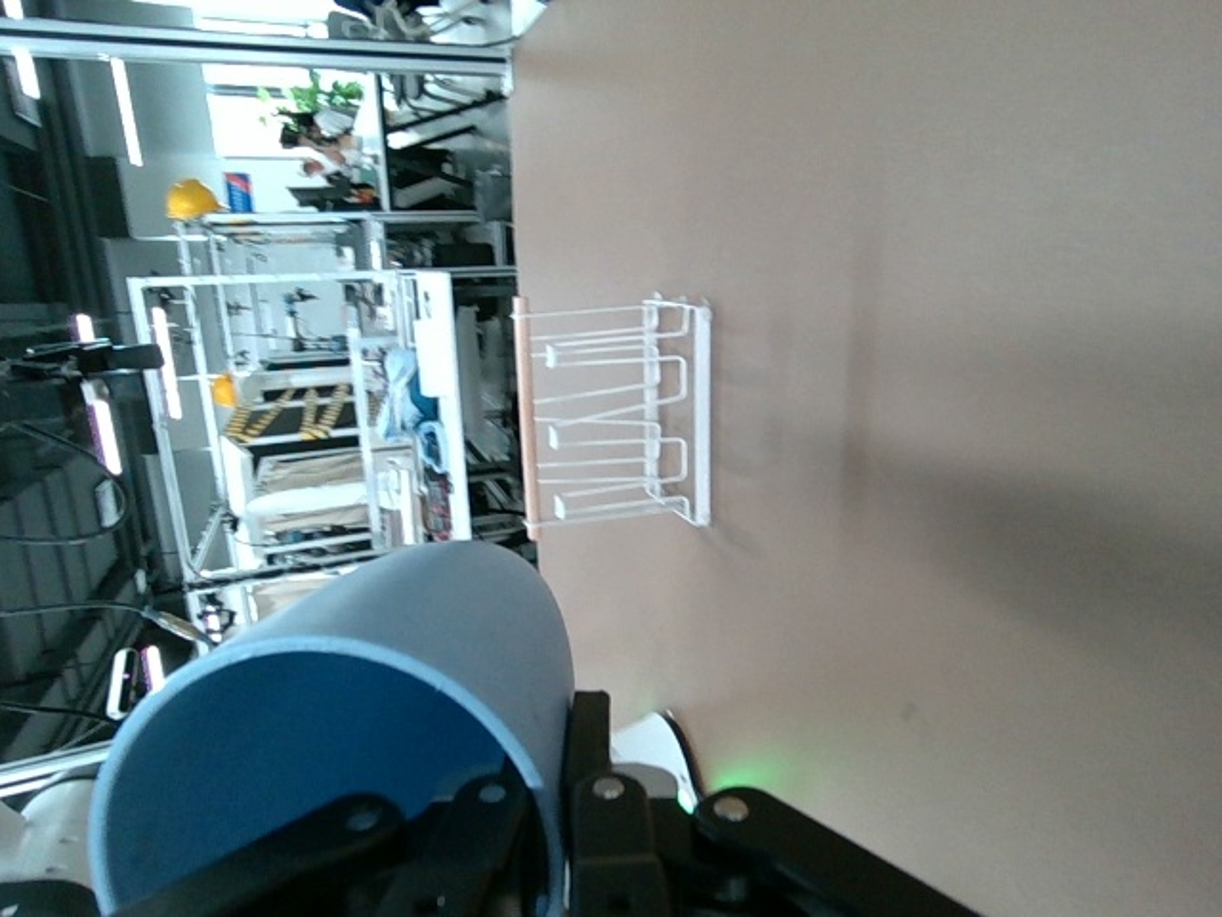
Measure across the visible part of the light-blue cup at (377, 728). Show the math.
Physical span ≈ 7.2 cm
Edges: (123, 727), (564, 729)
Apparent span = √((564 − 123)² + (729 − 727)²) = 441 px
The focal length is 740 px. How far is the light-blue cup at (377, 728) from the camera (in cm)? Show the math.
Distance from the camera = focal length × physical span ÷ apparent span = 740 × 7.2 ÷ 441 = 12.1 cm
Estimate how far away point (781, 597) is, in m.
0.675
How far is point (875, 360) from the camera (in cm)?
51.7
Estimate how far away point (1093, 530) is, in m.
0.377
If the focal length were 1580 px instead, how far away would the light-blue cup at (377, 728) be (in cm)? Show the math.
Distance from the camera = focal length × physical span ÷ apparent span = 1580 × 7.2 ÷ 441 = 25.8 cm
